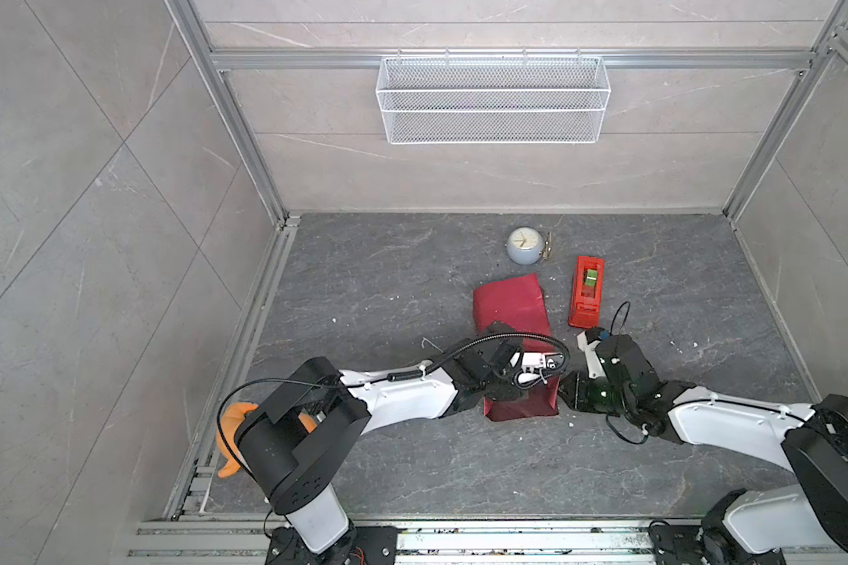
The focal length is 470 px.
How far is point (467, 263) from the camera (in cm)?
113.2
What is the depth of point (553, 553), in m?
0.766
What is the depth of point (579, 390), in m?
0.798
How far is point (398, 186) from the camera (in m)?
1.202
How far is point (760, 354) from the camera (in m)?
0.981
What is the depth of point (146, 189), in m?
0.787
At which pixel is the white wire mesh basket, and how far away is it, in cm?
(412, 107), 95.2 cm
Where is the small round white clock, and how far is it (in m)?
(525, 245), 1.110 m
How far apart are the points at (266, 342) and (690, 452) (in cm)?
85.6
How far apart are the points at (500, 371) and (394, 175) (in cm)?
63.9
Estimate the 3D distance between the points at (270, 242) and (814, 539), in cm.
121.8
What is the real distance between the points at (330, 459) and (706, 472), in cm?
68.1
